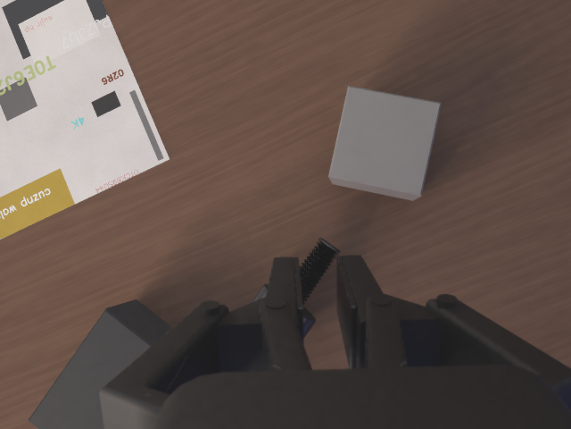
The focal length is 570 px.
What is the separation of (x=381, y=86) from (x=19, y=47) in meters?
0.19

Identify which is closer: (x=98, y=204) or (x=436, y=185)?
(x=436, y=185)

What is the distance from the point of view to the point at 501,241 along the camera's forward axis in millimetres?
260

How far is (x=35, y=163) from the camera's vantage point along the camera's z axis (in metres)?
0.29

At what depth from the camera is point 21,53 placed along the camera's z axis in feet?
0.96

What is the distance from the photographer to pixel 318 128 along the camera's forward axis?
27.3 centimetres

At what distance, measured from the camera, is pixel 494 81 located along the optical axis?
0.863 feet

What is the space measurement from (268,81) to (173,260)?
9.9 centimetres

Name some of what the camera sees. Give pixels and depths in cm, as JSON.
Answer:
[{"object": "cube", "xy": [384, 143], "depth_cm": 23.1}, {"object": "box", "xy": [98, 366], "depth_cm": 24.6}]

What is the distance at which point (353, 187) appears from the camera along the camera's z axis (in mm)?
261

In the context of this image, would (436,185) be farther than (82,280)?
No

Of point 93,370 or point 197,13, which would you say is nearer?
point 93,370

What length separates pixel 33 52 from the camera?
0.962 ft

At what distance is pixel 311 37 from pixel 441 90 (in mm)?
67

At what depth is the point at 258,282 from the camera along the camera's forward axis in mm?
275

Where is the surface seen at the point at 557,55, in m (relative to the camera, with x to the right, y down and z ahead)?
(0.124, -0.072, 0.260)

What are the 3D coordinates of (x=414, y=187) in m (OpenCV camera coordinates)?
(0.052, -0.011, 0.229)

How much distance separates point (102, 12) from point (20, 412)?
0.680 ft
